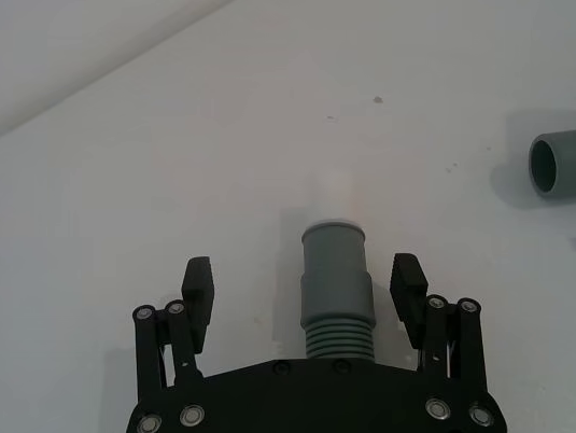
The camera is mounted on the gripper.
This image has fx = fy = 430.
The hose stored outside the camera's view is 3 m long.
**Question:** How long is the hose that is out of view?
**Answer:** The hose that is out of view is 3 m long.

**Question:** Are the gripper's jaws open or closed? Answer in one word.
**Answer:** Open

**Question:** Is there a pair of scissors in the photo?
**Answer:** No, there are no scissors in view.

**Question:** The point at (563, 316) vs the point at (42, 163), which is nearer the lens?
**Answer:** The point at (563, 316)

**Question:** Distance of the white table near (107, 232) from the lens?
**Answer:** Around 248 millimeters

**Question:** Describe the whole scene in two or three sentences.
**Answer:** A black two-fingered gripper reaches in from the bottom of the photo over a pale surface with a few small marks. Between its fingers is a grey-green cylindrical piece with a ribbed section, and part of another hollow tube in a similar colour shows at the right edge.

